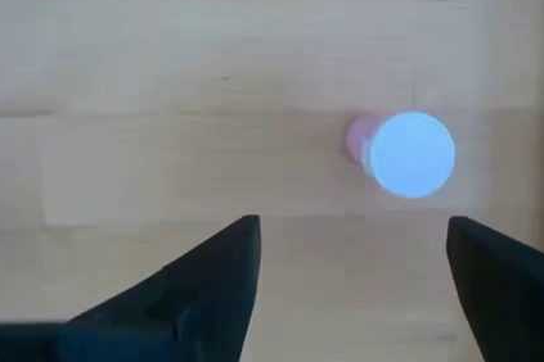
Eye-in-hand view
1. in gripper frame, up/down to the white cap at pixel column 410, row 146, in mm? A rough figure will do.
14 millimeters up
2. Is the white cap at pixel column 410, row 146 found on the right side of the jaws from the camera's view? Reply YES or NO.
YES
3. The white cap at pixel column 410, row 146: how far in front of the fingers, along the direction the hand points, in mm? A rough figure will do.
26 millimeters
